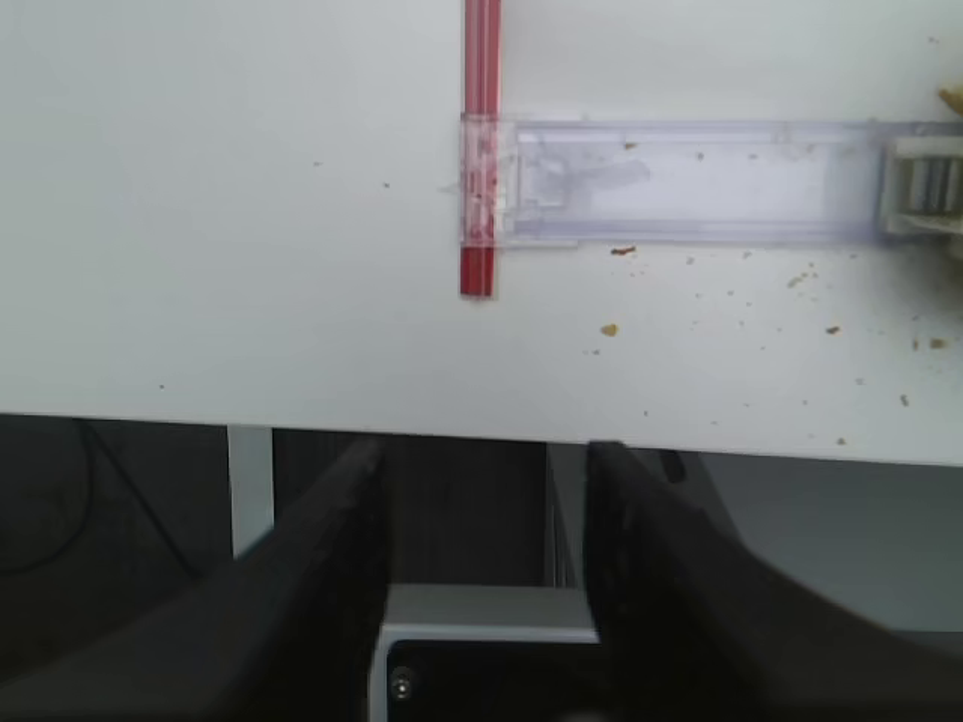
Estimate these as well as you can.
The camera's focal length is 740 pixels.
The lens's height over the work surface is 9.0 inches.
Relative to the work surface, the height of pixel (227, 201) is 0.0 inches.
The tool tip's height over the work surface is 4.6 inches.
